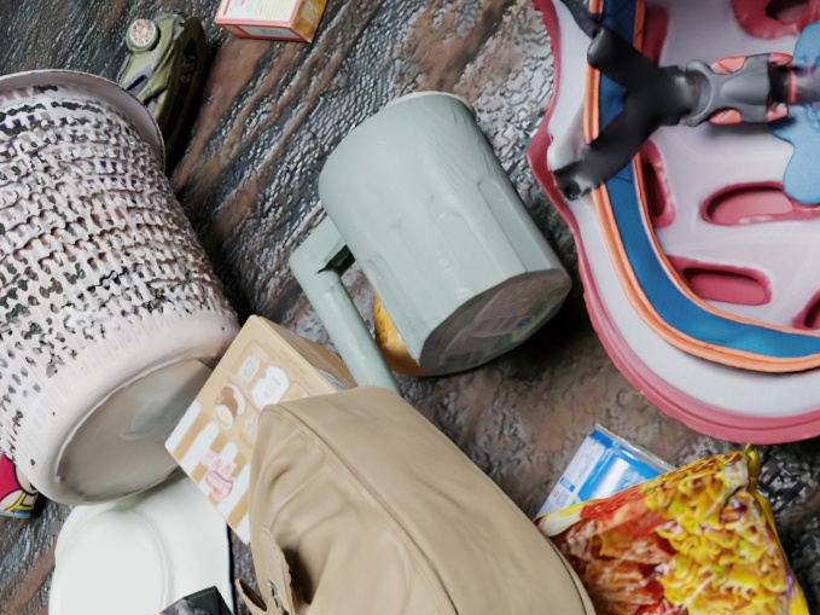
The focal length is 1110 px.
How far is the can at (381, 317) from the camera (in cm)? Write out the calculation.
Edge pixels: (439, 92), (392, 371)
Actual span: about 15.4 cm
Span in the image = sqrt((439 - 392)^2 + (371 - 92)^2) = 283 px
Depth = focal length * actual span / span in the image = 1110 * 15.4 / 283 = 60.4 cm
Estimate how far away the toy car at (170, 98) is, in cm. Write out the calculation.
Edge pixels: (198, 18), (168, 168)
Actual span: about 10.7 cm
Span in the image = sqrt((198 - 168)^2 + (168 - 18)^2) = 153 px
Depth = focal length * actual span / span in the image = 1110 * 10.7 / 153 = 77.6 cm
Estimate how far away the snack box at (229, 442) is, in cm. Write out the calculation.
Edge pixels: (318, 344), (209, 502)
Actual span: about 10.7 cm
Span in the image = sqrt((318 - 209)^2 + (502 - 344)^2) = 192 px
Depth = focal length * actual span / span in the image = 1110 * 10.7 / 192 = 61.9 cm
